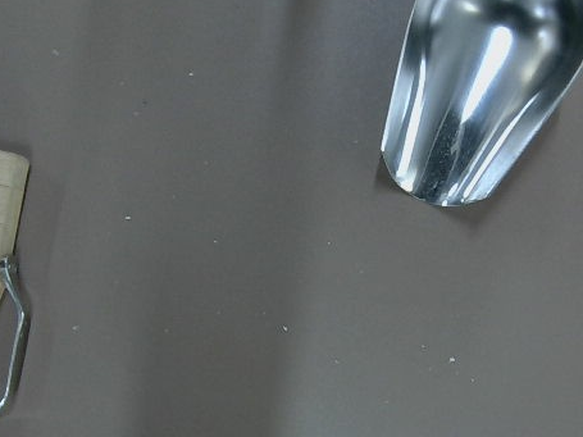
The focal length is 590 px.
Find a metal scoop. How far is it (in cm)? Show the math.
Position in the image: (492, 57)
Opposite edges: (399, 69), (556, 105)
Apparent span = √((556 − 399)² + (105 − 69)²) = 161 px
Actual span ≈ 8.9 cm
Distance from the camera = focal length × actual span / apparent span = 590 × 8.9 / 161 = 32.6 cm
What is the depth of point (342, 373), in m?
0.360
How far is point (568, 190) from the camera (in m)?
0.356
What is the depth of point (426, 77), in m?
0.332
